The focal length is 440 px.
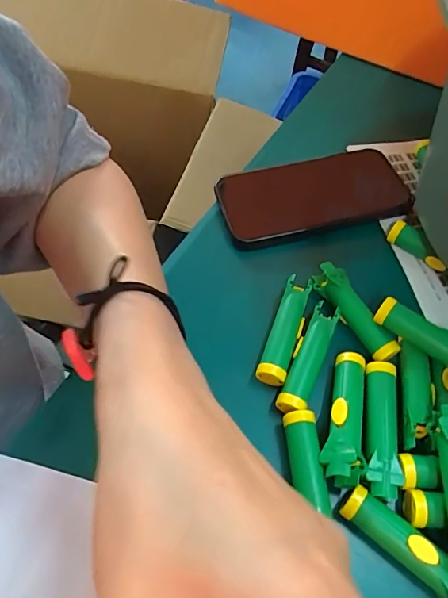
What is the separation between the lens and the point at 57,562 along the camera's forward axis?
235mm

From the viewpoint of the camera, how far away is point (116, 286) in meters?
0.19

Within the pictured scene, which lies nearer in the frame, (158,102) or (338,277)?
(338,277)

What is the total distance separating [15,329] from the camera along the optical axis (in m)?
0.30

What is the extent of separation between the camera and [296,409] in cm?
26.9

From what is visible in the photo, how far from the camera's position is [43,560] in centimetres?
23.7

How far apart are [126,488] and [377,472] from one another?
0.17 metres

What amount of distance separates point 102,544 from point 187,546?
25 mm

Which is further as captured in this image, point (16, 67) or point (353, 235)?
point (353, 235)

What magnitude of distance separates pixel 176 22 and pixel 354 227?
0.71 m

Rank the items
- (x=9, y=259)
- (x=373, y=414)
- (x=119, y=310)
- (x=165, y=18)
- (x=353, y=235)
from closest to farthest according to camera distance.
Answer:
(x=119, y=310) < (x=373, y=414) < (x=9, y=259) < (x=353, y=235) < (x=165, y=18)

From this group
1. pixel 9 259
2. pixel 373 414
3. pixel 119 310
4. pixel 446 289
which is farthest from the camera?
pixel 446 289

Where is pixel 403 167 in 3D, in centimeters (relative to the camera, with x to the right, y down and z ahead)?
(17.1, -12.5, 40.9)

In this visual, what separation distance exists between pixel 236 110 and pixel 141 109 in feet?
0.65

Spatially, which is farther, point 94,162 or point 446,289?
point 446,289

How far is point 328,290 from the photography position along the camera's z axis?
32.2 centimetres

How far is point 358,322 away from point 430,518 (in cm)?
12.4

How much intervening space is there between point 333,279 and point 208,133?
63.4 centimetres

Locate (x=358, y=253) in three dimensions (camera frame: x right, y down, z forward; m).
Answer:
(0.113, -0.038, 0.364)

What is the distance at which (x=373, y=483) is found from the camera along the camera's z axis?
9.71 inches

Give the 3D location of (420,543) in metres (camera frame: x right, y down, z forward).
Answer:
(0.103, 0.128, 0.230)

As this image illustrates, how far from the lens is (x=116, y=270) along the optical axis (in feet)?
0.62

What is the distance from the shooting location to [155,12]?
2.845ft
